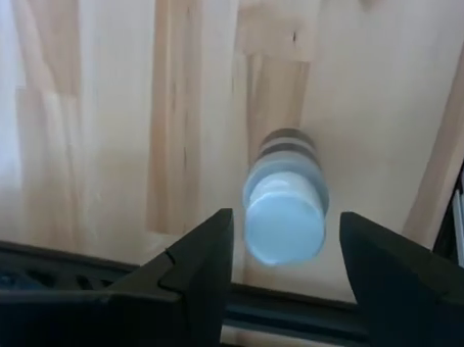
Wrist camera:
Q1. How far is the white cap from me, looking through this camera?
A1. roughly 105 millimetres

Q2. Looking through the gripper camera, what's the vertical distance between the gripper's aim line and the white cap?
A2. 5 millimetres up

Q3. For alignment with the small white bottle, how should the TCP move sideways and vertically in the tool frame?
A3. 1 millimetre left and 11 millimetres up

Q4. I'd like the distance from the camera to the small white bottle.
A4. roughly 107 millimetres

Q5. Tell me the sideways offset of the white cap relative to the end effector.
A5. 1 millimetre left

